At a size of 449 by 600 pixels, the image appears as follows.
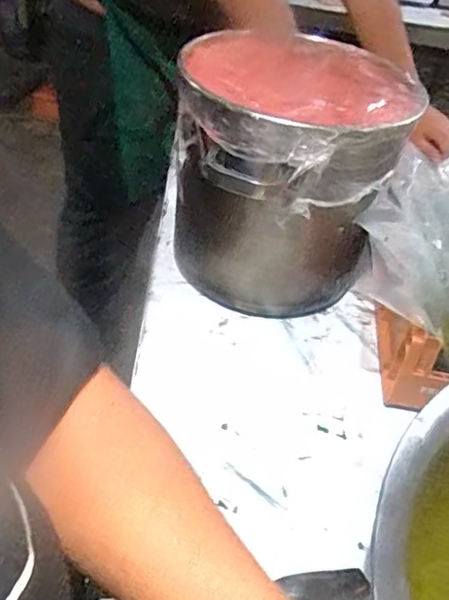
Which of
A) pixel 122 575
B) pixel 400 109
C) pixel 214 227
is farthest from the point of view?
pixel 214 227

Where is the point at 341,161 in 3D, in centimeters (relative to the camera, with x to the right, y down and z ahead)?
(12.8, -15.1, 63.1)

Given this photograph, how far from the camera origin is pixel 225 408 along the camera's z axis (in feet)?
2.359

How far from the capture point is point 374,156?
0.655 m

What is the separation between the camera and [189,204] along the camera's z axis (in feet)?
2.573

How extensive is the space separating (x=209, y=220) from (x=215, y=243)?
0.036 metres

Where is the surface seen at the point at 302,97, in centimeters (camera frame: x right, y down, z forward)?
(8.8, -22.7, 64.5)

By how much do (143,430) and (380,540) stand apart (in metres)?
0.216

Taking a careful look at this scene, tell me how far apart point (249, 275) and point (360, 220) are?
0.189 metres

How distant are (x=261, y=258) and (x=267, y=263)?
11 mm

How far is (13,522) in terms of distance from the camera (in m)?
0.171

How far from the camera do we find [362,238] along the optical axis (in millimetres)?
700

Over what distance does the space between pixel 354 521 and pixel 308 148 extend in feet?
1.266

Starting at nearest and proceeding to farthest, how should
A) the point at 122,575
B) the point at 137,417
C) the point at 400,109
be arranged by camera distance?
the point at 122,575
the point at 137,417
the point at 400,109

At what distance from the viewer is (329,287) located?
0.758m

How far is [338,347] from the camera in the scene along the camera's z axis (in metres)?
0.764

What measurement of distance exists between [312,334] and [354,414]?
0.125 meters

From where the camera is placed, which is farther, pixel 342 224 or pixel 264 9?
pixel 264 9

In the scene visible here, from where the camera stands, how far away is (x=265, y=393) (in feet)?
2.363

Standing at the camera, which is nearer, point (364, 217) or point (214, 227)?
point (364, 217)

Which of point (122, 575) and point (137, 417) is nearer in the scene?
point (122, 575)

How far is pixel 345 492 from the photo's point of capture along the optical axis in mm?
612

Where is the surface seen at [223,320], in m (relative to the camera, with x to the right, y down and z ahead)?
(-0.002, 0.027, 0.781)
